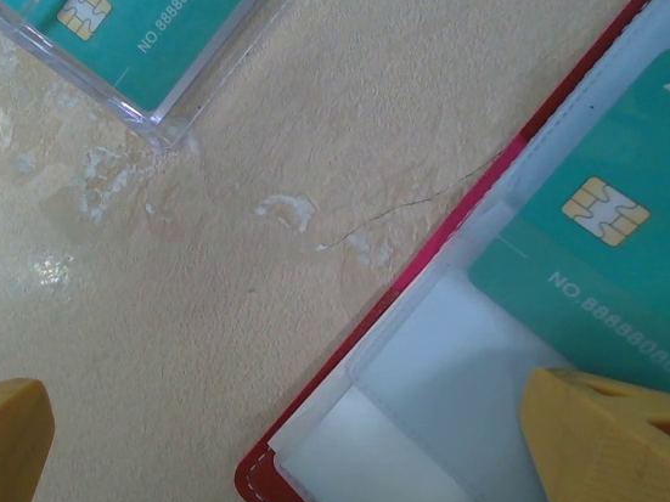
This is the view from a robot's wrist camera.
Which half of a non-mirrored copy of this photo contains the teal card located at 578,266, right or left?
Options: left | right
right

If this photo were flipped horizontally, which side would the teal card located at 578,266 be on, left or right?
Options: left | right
left

